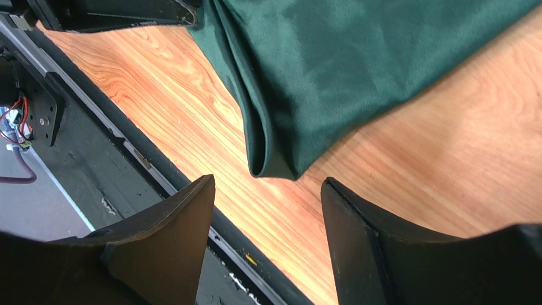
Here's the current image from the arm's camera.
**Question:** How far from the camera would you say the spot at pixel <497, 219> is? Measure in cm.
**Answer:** 13.7 centimetres.

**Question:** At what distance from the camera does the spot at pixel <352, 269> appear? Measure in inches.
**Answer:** 3.6 inches.

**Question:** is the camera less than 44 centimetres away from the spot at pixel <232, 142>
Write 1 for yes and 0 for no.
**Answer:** 1

